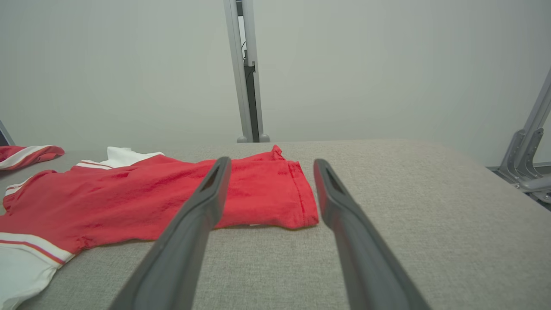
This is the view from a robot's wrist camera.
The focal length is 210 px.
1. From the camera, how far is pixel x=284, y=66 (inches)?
27 inches
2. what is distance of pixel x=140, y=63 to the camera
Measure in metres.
0.69 metres
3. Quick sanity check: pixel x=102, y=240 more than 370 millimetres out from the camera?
no
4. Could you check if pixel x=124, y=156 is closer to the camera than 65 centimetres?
yes
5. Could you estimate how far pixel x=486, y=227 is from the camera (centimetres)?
23 centimetres
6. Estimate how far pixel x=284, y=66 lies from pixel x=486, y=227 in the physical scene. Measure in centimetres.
65 centimetres
